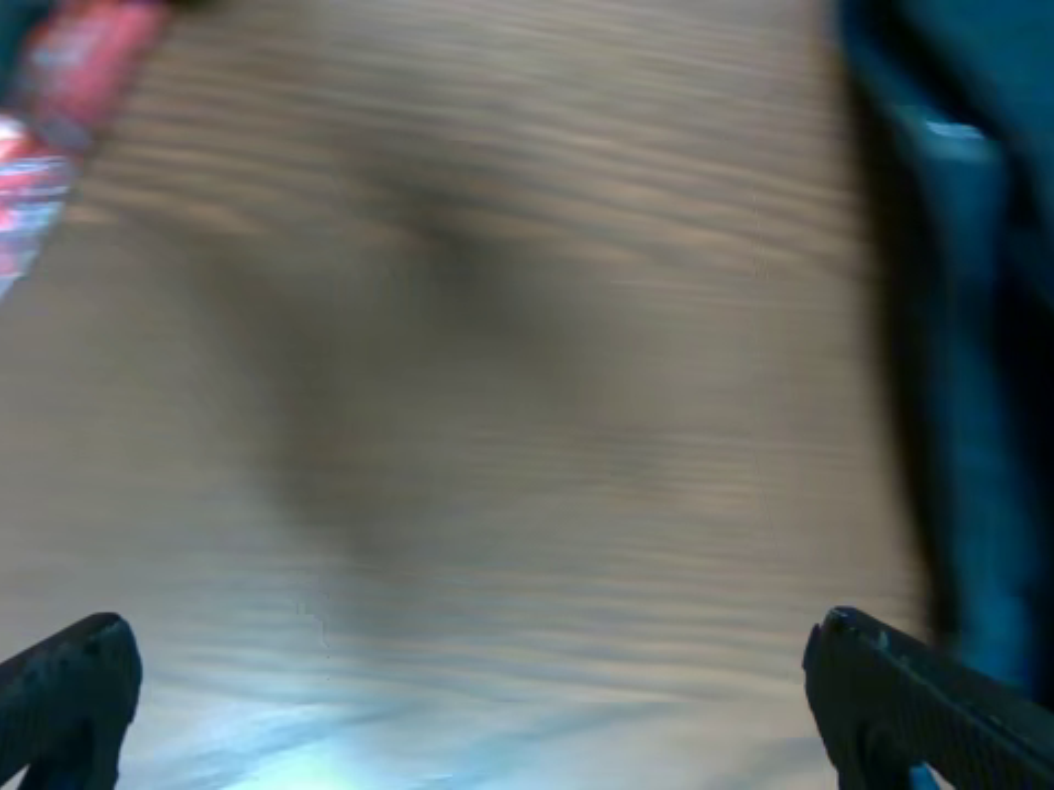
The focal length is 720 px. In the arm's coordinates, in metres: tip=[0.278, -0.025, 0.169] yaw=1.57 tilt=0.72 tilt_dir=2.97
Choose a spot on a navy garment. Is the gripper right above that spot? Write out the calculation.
Navy garment: pixel (1039, 262)
Spot straight below the gripper: (399, 604)
Offset right in the picture: about 0.295 m
Offset up in the picture: about 0.156 m
Picture right, in the arm's axes = (cos(yaw), sin(yaw)) = (cos(1.57), sin(1.57)) = (0.001, 1.000)
Picture up, in the arm's axes = (-sin(yaw), cos(yaw)) = (-1.000, 0.001)
Move = offset right * picture right + offset up * picture up = 0.295 * (0.001, 1.000) + 0.156 * (-1.000, 0.001) = (-0.156, 0.295) m
Target = tip + move = (0.278, -0.025) + (-0.156, 0.295) = (0.122, 0.270) m
Length of the move = sqrt((-0.156)^2 + 0.295^2) = 0.334 m
Lined up (within 0.02 m)? 0.334 >= 0.02, so no
